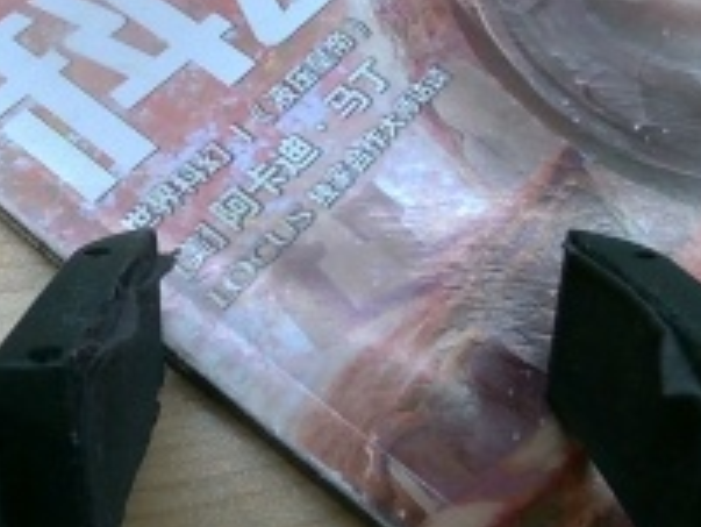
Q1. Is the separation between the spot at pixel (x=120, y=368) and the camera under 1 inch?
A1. No

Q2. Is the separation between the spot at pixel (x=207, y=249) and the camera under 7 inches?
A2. Yes

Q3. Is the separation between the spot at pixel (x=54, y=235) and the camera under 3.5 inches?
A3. No

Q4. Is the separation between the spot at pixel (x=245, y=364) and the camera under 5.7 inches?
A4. Yes

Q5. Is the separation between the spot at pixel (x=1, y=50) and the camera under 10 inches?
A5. Yes

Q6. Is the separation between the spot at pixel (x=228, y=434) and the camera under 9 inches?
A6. Yes

